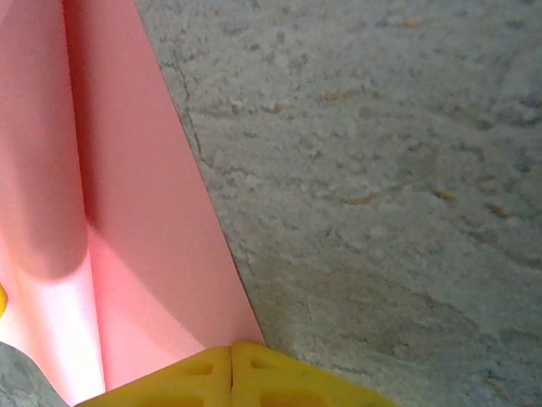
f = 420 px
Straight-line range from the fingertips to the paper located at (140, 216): 3.9 cm.
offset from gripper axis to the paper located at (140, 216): Left: 2.1 cm, up: 2.8 cm.
